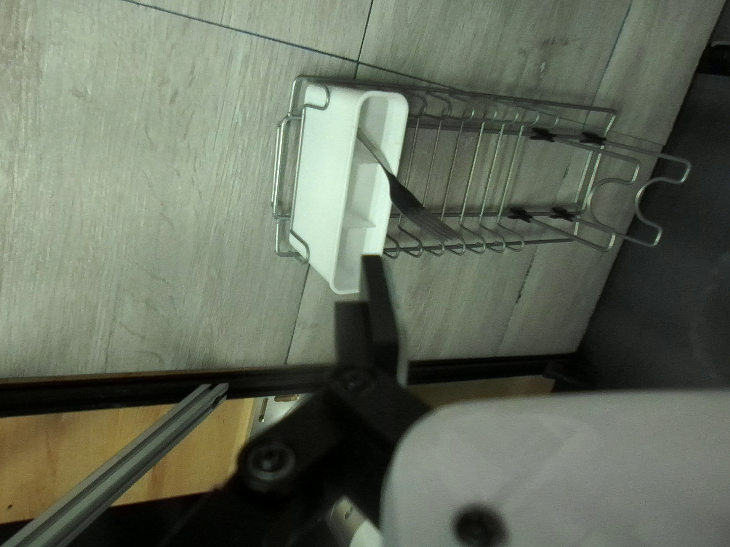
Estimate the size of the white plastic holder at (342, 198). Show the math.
Actual span ≈ 15.2 cm
Edge pixels: (337, 292), (357, 89)
Apparent span = sqrt((357 - 337)^2 + (292 - 89)^2) = 204 px
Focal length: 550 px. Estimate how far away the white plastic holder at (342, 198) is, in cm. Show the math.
Distance = focal length * actual span / apparent span = 550 * 15.2 / 204 = 41.0 cm
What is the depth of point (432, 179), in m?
0.560
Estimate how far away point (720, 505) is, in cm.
6.7
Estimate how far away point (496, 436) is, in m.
0.078
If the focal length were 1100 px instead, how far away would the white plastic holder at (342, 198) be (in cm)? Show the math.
Distance = focal length * actual span / apparent span = 1100 * 15.2 / 204 = 82.0 cm
